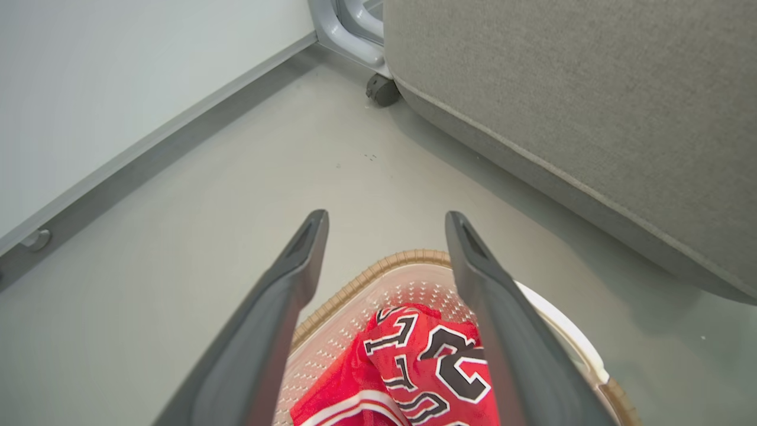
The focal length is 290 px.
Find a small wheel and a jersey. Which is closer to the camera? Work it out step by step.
Small wheel: at (381, 90), depth ≈ 51.3 cm
Jersey: at (425, 367), depth ≈ 21.8 cm
Compare the depths: 21.8 < 51.3
Closer to the camera: jersey
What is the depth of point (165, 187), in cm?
47.1
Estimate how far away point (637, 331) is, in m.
0.333
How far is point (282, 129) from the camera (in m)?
0.521
